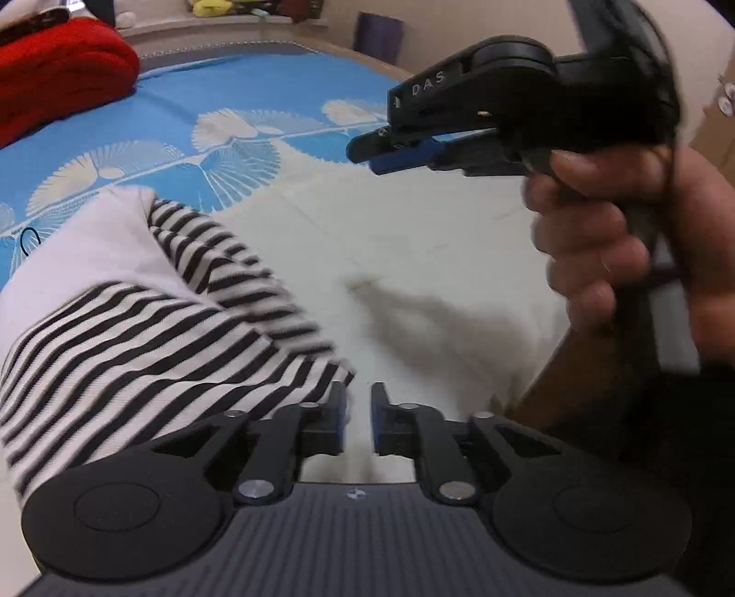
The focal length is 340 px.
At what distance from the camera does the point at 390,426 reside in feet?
0.335

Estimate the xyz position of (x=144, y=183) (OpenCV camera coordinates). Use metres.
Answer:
(-0.299, -0.171, 0.383)

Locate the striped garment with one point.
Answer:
[137,331]

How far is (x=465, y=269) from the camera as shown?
405 millimetres

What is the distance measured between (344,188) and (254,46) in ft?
3.682

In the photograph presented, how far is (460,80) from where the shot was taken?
0.115m

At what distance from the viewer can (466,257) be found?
0.420 meters

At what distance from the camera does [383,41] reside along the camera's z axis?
1.158 meters

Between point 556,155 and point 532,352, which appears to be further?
point 532,352

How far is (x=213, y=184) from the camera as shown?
1.324 ft

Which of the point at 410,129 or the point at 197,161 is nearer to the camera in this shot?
the point at 410,129

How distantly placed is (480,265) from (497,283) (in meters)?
0.032

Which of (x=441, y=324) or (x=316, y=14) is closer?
(x=441, y=324)

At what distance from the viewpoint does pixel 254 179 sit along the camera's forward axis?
42.7cm

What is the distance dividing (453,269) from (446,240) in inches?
2.23

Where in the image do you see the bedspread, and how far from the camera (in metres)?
[413,239], 0.418 metres

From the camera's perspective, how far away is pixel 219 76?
28.11 inches

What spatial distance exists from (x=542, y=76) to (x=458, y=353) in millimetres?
260

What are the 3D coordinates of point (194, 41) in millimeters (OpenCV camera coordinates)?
(-642, -1022, 903)
